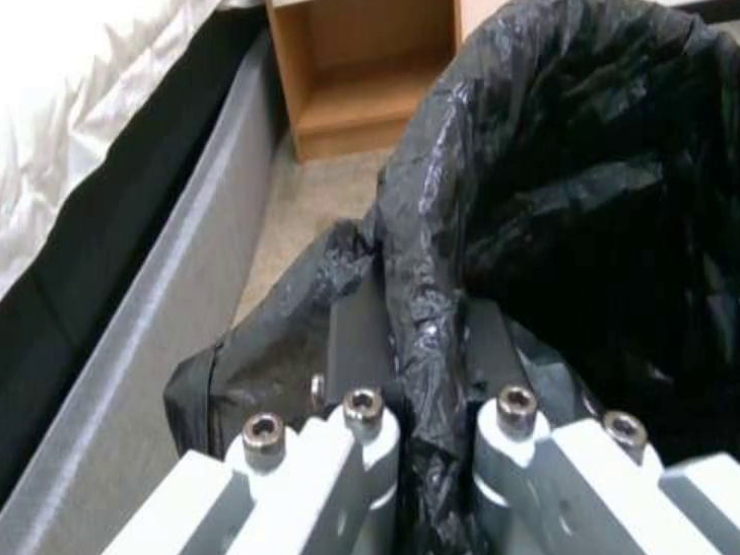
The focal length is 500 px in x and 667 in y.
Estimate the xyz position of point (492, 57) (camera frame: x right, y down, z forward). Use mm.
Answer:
(34, -45, 138)

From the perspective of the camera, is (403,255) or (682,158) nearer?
(403,255)

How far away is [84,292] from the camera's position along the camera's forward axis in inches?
22.35

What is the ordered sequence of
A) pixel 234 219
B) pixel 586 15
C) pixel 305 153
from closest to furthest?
pixel 586 15
pixel 234 219
pixel 305 153

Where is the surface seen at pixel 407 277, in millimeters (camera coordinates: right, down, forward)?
(8, 0, 111)

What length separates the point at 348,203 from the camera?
3.414 ft

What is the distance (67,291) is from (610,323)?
0.550 metres

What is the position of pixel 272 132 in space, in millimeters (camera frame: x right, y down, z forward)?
(-226, -252, 1151)

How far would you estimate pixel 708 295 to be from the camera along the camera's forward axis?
0.628 ft

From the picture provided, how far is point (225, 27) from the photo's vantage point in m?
1.032

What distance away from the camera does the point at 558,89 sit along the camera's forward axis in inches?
6.01

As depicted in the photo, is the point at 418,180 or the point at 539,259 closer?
the point at 418,180

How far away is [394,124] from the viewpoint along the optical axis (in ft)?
3.719

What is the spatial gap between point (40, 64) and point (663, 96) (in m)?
0.506

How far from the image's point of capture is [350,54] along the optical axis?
4.486 feet

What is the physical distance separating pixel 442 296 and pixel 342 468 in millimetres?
39

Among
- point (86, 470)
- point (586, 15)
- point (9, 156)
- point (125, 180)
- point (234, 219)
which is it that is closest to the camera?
point (586, 15)

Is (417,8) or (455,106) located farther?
(417,8)

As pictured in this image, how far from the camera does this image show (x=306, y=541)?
0.070 metres

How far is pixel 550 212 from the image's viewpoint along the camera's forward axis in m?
0.171

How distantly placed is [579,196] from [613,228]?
2.2 cm

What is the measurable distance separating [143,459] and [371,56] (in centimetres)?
103.8

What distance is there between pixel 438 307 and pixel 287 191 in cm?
102.8
